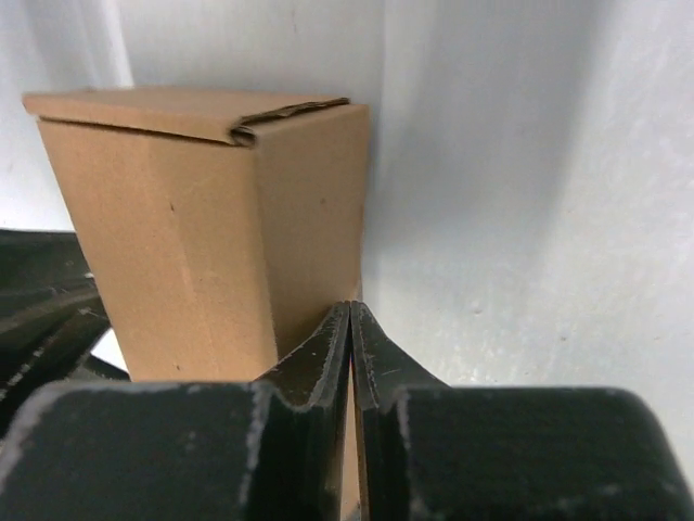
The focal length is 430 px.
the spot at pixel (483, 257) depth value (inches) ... 5.6
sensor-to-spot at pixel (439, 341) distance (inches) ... 6.5
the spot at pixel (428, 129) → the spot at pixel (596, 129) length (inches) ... 1.8
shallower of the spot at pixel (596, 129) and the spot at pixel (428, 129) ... spot at pixel (596, 129)
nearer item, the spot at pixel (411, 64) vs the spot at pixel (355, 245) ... spot at pixel (411, 64)
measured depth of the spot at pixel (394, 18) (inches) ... 4.9
